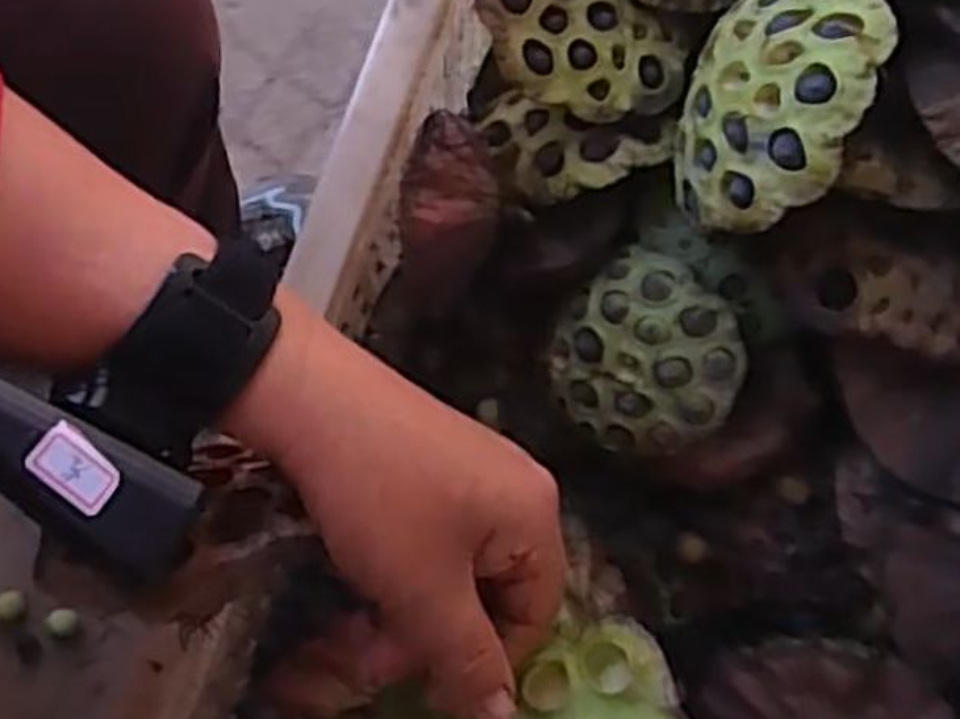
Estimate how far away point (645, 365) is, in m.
0.527
